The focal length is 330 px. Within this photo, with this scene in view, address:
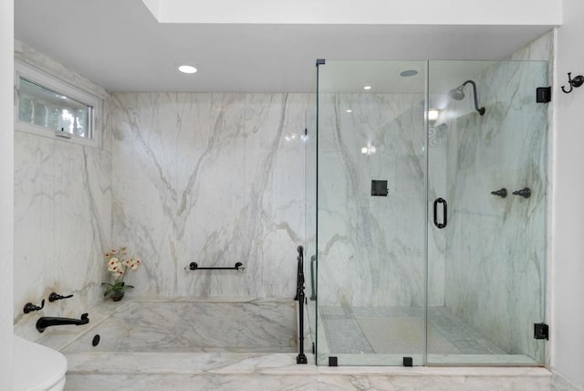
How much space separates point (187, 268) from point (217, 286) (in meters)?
0.31

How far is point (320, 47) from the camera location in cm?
196

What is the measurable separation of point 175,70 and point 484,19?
1924 mm

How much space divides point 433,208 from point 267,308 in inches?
63.0

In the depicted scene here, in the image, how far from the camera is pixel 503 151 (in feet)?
6.59

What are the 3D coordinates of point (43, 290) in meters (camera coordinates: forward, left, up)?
(2.06, 1.55, -0.59)

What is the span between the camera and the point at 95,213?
8.70 ft

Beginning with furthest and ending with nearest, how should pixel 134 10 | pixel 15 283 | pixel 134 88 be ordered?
1. pixel 134 88
2. pixel 15 283
3. pixel 134 10

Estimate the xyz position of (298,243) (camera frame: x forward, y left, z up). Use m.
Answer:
(2.91, -0.06, -0.42)

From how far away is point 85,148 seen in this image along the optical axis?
2.52 metres

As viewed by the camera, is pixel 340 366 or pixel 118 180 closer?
pixel 340 366

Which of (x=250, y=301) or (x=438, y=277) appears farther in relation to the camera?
(x=250, y=301)

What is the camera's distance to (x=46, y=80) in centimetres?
211

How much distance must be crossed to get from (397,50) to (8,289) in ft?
6.94

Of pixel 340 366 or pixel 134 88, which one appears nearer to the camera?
pixel 340 366

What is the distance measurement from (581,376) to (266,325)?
2.01m

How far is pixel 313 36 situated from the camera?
1.82 m

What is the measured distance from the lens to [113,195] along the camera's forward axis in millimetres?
2893

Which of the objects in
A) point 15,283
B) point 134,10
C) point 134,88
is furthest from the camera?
point 134,88

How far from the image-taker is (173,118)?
289 centimetres

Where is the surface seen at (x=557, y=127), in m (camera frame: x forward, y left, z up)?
(1.78, -1.43, 0.37)

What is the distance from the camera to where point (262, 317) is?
278cm

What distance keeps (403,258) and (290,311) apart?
1234 mm
